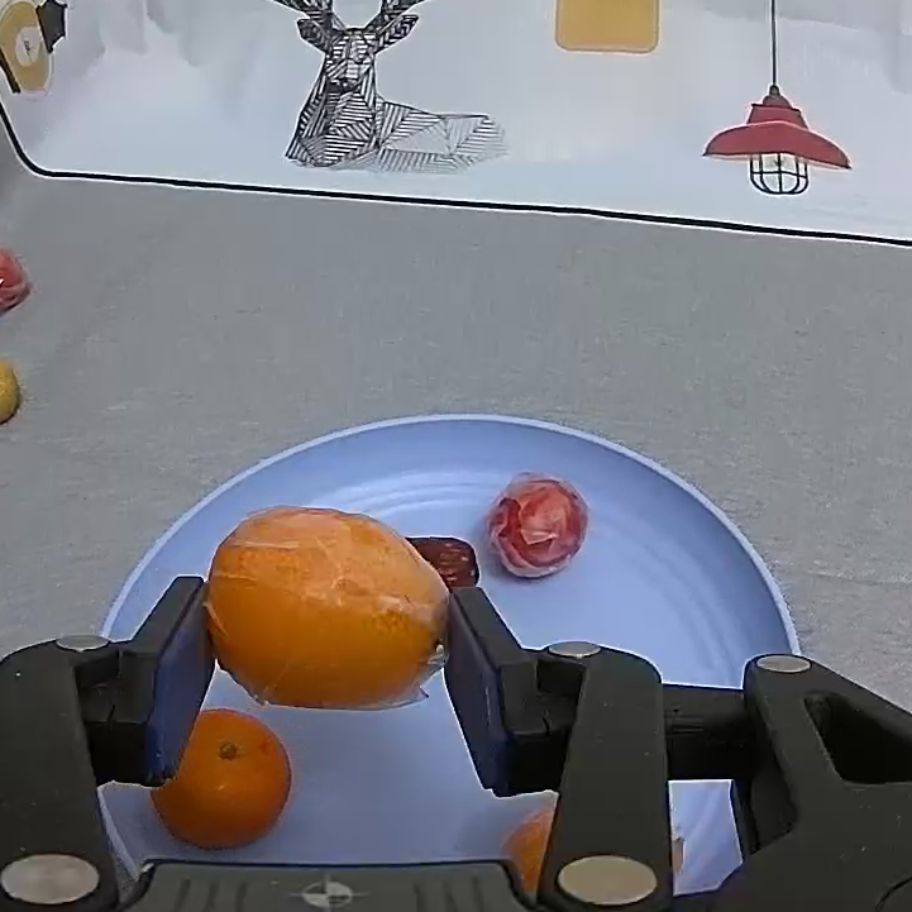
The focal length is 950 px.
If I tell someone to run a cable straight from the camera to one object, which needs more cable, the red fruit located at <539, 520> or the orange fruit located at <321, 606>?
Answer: the red fruit
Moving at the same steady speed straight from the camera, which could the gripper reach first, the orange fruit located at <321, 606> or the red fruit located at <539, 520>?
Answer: the orange fruit
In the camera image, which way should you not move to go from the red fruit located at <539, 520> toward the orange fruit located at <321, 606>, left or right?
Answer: right
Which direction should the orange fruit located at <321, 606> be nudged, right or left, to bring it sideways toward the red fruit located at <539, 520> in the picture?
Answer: right
